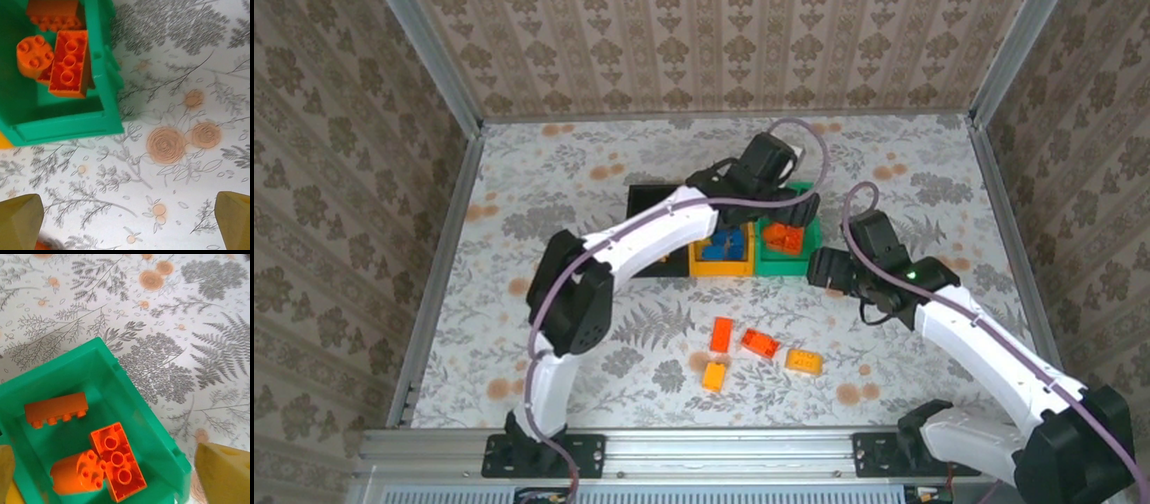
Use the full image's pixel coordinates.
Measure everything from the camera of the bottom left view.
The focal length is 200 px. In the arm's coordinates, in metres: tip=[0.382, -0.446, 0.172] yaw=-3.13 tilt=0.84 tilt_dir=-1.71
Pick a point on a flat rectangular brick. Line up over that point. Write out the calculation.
Flat rectangular brick: pixel (118, 459)
Where the gripper would land: (88, 456)
Error right in the picture ≈ 0.031 m
Error up in the picture ≈ -0.003 m
Picture right, in the arm's axes = (cos(yaw), sin(yaw)) = (cos(-3.13), sin(-3.13)) = (-1.000, -0.012)
Picture up, in the arm's axes = (-sin(yaw), cos(yaw)) = (0.012, -1.000)
Move = error right × picture right + error up × picture up = 0.031 × (-1.000, -0.012) + (-0.003) × (0.012, -1.000) = (-0.031, 0.003) m
Target = tip + move = (0.382, -0.446) + (-0.031, 0.003) = (0.351, -0.443) m
Length of the move = √((-0.031)² + 0.003²) = 0.031 m
Lined up already (within 0.02 m)? 0.031 ≥ 0.02, so no
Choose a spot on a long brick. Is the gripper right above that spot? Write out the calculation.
Long brick: pixel (57, 410)
Where the gripper would land: (88, 456)
Error right in the picture ≈ -0.029 m
Error up in the picture ≈ 0.045 m
Picture right, in the arm's axes = (cos(yaw), sin(yaw)) = (cos(-3.13), sin(-3.13)) = (-1.000, -0.012)
Picture up, in the arm's axes = (-sin(yaw), cos(yaw)) = (0.012, -1.000)
Move = error right × picture right + error up × picture up = -0.029 × (-1.000, -0.012) + 0.045 × (0.012, -1.000) = (0.030, -0.045) m
Target = tip + move = (0.382, -0.446) + (0.030, -0.045) = (0.412, -0.491) m
Length of the move = √(0.030² + (-0.045)²) = 0.054 m
Lined up (within 0.02 m)? 0.054 ≥ 0.02, so no
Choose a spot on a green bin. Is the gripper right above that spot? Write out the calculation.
Green bin: pixel (139, 410)
Where the gripper would land: (88, 456)
Error right in the picture ≈ 0.043 m
Error up in the picture ≈ 0.037 m
Picture right, in the arm's axes = (cos(yaw), sin(yaw)) = (cos(-3.13), sin(-3.13)) = (-1.000, -0.012)
Picture up, in the arm's axes = (-sin(yaw), cos(yaw)) = (0.012, -1.000)
Move = error right × picture right + error up × picture up = 0.043 × (-1.000, -0.012) + 0.037 × (0.012, -1.000) = (-0.043, -0.038) m
Target = tip + move = (0.382, -0.446) + (-0.043, -0.038) = (0.339, -0.484) m
Length of the move = √((-0.043)² + (-0.038)²) = 0.057 m
Lined up (within 0.02 m)? 0.057 ≥ 0.02, so no
